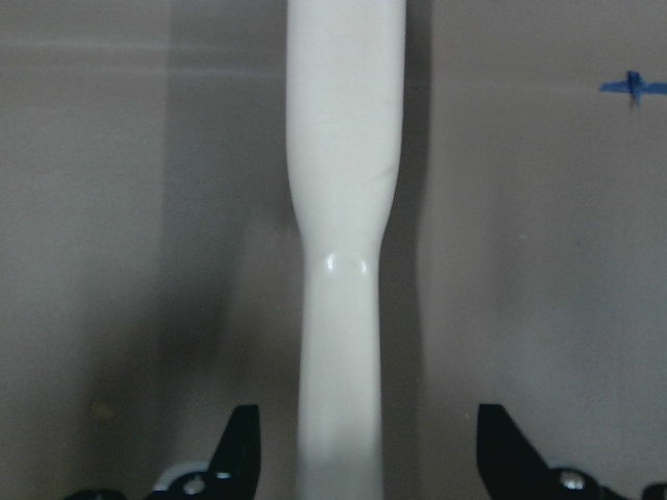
How far from the camera would you say the point at (556, 283) is? (Unit: inches) Leave out the unit. -> 7.6
Given 3 inches, is the point at (210, 293) nearer the camera than that? True or false? -> False
Find the depth of the point at (559, 324). (Unit: inches) Leave out the unit. -> 7.5
